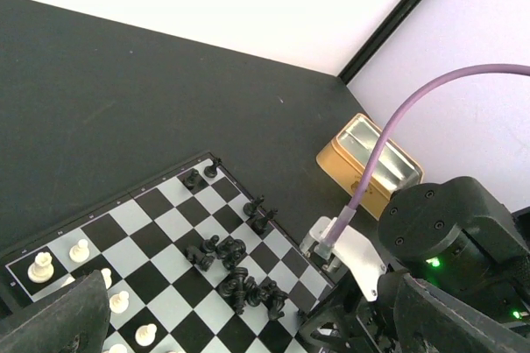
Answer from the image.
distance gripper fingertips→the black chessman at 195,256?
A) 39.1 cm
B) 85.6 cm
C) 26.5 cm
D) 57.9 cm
C) 26.5 cm
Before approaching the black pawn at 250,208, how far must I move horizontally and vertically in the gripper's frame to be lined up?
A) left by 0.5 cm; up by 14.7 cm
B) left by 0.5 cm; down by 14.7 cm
B) left by 0.5 cm; down by 14.7 cm
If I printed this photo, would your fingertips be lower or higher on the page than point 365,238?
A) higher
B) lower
B) lower
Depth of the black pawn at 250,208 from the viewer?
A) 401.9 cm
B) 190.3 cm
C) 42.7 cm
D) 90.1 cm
C) 42.7 cm
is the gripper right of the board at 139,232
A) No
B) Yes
B) Yes
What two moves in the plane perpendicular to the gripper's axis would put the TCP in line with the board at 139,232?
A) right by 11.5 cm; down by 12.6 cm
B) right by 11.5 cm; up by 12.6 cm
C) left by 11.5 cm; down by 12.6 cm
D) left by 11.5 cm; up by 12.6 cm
C) left by 11.5 cm; down by 12.6 cm
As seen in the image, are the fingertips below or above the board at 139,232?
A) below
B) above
A) below
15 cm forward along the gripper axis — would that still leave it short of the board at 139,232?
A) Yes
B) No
A) Yes
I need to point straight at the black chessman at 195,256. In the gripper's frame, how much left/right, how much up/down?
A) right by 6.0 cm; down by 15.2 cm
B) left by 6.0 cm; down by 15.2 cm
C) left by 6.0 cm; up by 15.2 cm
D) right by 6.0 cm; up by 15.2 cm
B) left by 6.0 cm; down by 15.2 cm
